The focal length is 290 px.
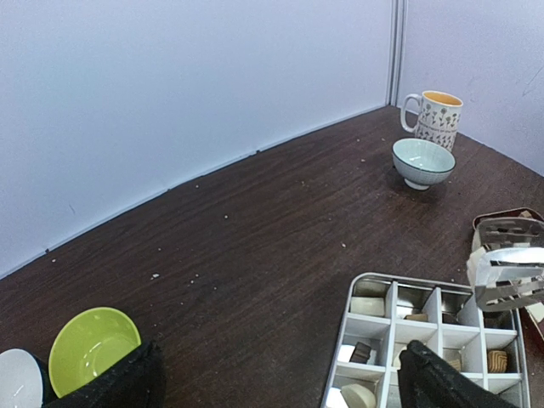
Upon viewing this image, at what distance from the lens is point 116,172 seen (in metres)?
0.44

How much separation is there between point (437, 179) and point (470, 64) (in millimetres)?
429

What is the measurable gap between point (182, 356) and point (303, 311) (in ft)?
0.46

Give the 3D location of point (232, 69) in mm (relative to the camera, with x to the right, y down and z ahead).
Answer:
(-87, -265, 482)

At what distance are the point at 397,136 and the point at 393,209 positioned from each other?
27.2 cm

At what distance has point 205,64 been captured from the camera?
446 millimetres

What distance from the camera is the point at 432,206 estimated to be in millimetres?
414

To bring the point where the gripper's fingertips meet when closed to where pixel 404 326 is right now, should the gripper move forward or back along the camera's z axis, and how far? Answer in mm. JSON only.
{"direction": "forward", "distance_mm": 132}

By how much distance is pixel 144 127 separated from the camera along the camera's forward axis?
0.44 metres

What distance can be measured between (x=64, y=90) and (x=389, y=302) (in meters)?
0.52

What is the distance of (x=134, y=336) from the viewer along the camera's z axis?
9.37 inches

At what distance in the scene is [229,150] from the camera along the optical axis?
568 mm

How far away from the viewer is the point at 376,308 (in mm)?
267

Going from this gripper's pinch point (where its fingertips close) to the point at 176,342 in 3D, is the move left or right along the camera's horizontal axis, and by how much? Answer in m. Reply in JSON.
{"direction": "left", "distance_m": 0.113}

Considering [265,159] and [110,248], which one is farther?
[265,159]

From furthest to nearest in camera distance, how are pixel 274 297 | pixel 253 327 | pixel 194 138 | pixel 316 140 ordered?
pixel 316 140
pixel 194 138
pixel 274 297
pixel 253 327

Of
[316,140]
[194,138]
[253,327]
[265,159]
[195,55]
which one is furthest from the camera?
[316,140]

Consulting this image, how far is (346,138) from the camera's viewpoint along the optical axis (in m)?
0.60

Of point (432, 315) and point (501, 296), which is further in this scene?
point (432, 315)

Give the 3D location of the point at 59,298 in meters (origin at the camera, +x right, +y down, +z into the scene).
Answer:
(-0.317, 0.125, 0.316)

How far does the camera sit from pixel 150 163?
1.565ft

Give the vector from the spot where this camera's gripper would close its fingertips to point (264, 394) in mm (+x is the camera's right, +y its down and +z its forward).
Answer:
(-15, 118, 138)

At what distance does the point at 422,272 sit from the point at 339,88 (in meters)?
0.51

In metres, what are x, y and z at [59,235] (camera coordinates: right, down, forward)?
(-0.405, 0.044, 0.421)

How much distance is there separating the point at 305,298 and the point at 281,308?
2.9 cm

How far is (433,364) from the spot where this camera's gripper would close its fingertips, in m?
0.05
